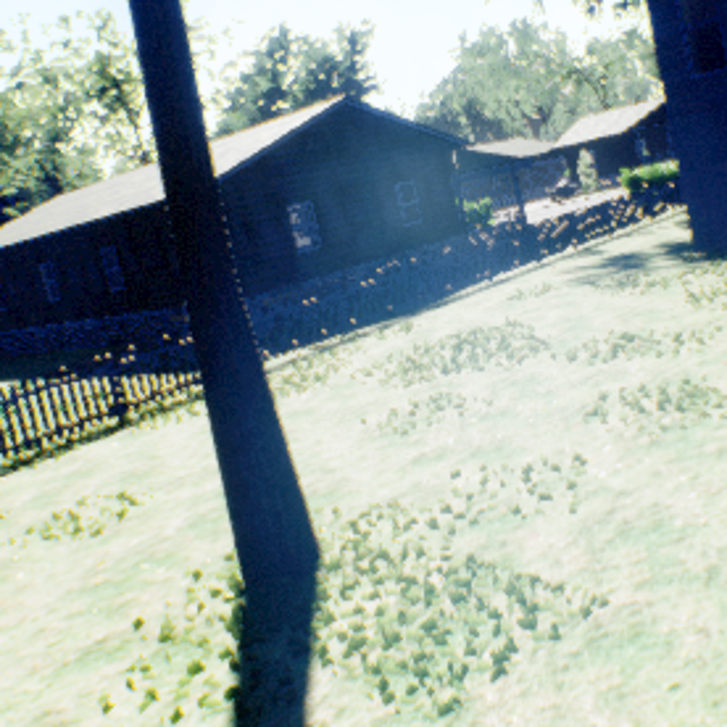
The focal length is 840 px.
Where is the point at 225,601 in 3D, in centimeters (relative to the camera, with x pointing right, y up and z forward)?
(-111, -195, 764)

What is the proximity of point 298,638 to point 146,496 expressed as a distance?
5.37 m

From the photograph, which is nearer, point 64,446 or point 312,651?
point 312,651

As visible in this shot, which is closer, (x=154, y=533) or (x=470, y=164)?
(x=154, y=533)

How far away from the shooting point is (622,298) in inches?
663

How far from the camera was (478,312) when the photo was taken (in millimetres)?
19749

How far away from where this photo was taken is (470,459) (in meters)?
9.54

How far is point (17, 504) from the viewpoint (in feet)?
42.1

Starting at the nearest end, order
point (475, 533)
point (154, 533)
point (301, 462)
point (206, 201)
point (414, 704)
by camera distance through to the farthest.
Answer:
point (414, 704), point (206, 201), point (475, 533), point (154, 533), point (301, 462)

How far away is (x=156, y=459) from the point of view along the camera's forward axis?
13.3 meters

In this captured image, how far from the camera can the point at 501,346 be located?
49.8 ft

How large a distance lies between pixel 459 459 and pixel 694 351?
421 cm

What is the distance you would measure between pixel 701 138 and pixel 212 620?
1722 centimetres

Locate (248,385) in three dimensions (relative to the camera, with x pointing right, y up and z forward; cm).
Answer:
(-93, -14, 740)

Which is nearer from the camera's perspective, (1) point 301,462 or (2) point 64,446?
(1) point 301,462

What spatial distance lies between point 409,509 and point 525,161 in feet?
95.5

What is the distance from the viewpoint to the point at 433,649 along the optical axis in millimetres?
5959

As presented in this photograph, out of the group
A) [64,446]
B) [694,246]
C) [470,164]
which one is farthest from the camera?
[470,164]

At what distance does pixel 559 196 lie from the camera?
2722 inches

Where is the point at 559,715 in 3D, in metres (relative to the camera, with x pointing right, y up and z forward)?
(1.13, -1.93, 4.90)

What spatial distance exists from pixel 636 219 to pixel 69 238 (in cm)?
2147

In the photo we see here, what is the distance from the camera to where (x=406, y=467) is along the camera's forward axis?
9.85 m

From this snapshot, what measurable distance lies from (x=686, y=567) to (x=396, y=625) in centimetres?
213
